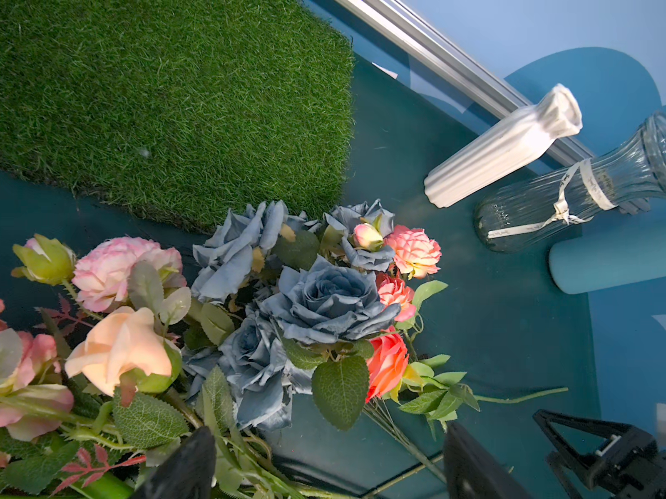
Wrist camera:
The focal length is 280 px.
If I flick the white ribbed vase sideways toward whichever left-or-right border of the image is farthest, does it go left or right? left
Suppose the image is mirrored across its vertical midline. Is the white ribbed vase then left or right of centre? left
